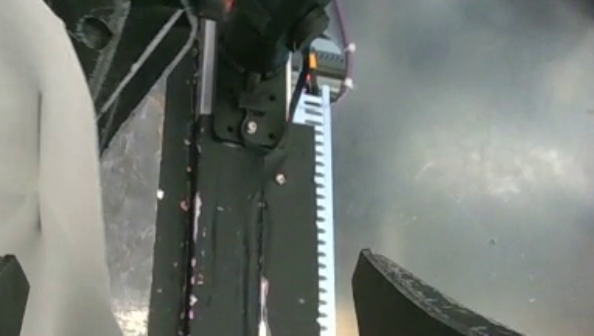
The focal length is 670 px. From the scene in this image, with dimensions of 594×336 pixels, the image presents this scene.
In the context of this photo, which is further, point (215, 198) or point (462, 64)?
point (462, 64)

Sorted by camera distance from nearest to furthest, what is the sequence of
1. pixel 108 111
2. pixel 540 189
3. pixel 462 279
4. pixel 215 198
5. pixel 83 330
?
pixel 83 330, pixel 108 111, pixel 215 198, pixel 462 279, pixel 540 189

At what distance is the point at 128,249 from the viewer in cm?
54.0

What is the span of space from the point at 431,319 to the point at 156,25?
123mm

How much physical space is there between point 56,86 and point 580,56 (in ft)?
2.687

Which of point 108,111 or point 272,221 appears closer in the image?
point 108,111

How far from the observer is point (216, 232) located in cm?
57.5

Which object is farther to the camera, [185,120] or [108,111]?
[185,120]

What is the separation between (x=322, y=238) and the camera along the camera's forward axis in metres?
0.609

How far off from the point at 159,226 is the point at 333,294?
162 millimetres

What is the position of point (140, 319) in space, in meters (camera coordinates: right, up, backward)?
(-0.125, -0.121, -0.521)

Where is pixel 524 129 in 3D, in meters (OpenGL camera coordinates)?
(0.237, 0.040, -0.757)

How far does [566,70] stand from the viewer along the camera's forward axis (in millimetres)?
819

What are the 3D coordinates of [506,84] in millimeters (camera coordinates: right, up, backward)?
(223, 90, -775)

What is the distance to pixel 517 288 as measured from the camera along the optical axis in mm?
669

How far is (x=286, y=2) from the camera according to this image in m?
0.529

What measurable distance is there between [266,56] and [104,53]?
0.456 meters

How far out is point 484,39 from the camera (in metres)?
0.792

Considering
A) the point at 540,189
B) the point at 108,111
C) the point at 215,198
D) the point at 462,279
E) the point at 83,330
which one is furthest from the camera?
the point at 540,189

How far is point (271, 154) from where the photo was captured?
0.623 metres

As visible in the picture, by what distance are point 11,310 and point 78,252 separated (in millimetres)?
26

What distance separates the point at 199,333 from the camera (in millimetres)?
534
